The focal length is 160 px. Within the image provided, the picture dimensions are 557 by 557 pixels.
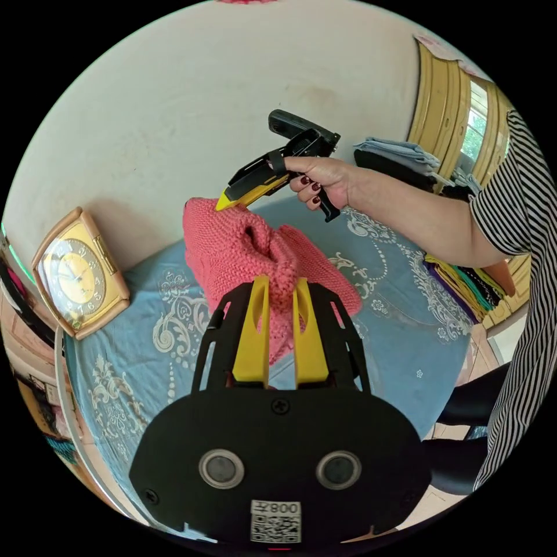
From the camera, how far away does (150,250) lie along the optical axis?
52.6 cm

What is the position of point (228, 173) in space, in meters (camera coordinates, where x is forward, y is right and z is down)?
(0.520, -0.197, -0.417)

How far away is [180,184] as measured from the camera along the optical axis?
0.44 m

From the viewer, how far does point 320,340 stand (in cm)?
7.7

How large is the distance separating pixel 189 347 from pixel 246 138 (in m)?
0.71

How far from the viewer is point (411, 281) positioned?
49.4 cm

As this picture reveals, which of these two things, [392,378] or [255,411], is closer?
[255,411]

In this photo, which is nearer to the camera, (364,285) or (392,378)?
(392,378)

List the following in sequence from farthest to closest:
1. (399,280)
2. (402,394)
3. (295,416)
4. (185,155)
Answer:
(399,280)
(185,155)
(402,394)
(295,416)

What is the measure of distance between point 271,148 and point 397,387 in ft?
3.03

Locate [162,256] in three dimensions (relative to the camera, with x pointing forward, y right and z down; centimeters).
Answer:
(53.3, -46.2, -10.3)

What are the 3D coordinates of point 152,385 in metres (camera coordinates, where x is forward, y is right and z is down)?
(0.304, -0.350, 0.279)

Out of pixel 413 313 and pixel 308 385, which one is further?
pixel 413 313

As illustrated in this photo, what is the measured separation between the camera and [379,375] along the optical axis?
336mm

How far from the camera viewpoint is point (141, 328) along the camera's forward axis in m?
0.39

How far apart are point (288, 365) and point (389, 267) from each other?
1.639 feet

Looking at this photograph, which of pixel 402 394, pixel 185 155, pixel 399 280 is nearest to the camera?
pixel 402 394

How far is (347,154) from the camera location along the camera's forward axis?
29.09 inches

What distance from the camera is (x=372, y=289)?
47.9 centimetres

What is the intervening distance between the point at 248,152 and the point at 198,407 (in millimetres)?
710

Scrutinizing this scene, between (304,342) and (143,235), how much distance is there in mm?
693

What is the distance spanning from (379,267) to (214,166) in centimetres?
70.4

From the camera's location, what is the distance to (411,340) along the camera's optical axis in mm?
378
